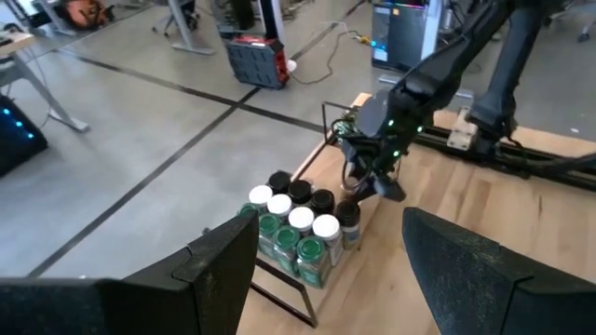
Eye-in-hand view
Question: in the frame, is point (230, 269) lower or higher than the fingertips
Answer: lower

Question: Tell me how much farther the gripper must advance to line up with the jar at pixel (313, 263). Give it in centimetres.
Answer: 30.6

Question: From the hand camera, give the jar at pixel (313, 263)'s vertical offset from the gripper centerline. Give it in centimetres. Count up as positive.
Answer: -25.0

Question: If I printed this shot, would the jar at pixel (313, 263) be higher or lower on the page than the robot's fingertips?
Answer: lower

